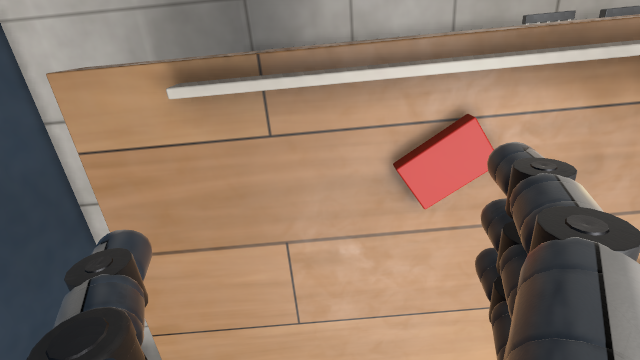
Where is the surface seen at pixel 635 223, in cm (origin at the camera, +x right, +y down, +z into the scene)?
(37.2, 5.1, 39.3)

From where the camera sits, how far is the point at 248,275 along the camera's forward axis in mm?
411

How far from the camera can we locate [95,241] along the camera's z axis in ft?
4.54

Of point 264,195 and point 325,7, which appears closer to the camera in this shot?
point 264,195

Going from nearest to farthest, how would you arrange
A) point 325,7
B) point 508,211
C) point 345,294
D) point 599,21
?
1. point 508,211
2. point 599,21
3. point 345,294
4. point 325,7

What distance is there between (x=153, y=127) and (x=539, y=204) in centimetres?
34.0

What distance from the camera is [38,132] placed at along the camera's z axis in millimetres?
1153

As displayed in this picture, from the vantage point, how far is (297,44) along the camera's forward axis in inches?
43.01

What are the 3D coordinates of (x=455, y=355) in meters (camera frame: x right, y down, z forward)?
(0.194, 0.251, 0.478)

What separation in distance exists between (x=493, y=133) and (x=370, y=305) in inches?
10.12

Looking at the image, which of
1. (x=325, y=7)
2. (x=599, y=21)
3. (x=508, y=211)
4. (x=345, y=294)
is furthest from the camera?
(x=325, y=7)

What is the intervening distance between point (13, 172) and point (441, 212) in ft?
4.22

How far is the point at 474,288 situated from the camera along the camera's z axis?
428 millimetres

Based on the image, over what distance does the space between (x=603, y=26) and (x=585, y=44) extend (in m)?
0.02

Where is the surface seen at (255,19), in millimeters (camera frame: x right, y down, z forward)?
(-205, -510, 1060)

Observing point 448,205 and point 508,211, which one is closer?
point 508,211

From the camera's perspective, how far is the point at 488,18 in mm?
1074

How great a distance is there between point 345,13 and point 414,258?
2.963ft

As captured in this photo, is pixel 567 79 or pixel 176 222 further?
pixel 176 222

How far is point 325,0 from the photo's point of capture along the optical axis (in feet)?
3.42

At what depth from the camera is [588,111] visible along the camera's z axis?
33.7 centimetres

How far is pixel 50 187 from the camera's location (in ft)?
3.88

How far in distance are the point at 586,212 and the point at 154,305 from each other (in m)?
0.47
